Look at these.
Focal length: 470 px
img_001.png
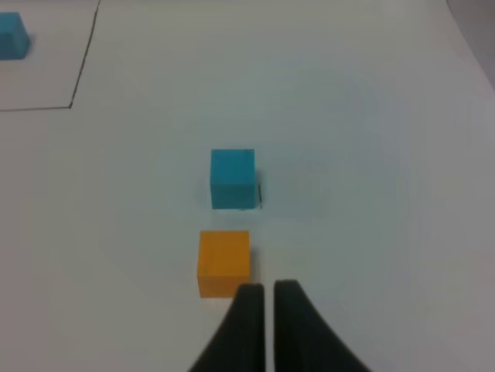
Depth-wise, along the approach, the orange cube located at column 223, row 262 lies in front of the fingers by 21.6 cm.
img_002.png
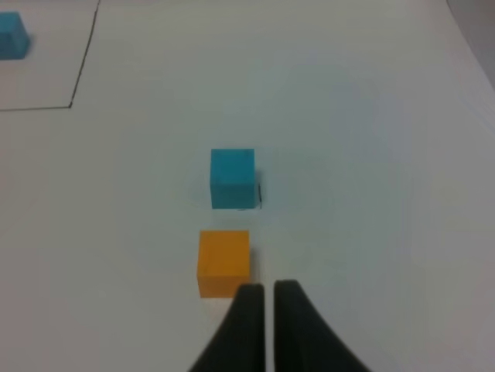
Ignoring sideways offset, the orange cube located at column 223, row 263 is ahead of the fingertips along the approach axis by 21.5 cm.
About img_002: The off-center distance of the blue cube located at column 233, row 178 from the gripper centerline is 0.8 cm left.
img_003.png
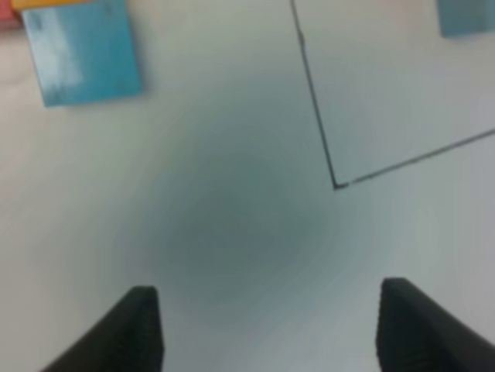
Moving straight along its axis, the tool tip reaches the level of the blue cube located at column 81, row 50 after 10.9 cm.
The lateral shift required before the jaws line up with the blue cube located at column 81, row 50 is 7.0 cm left.
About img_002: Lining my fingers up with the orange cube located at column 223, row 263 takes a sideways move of 1.6 cm left.
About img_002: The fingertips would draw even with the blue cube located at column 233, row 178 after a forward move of 28.8 cm.
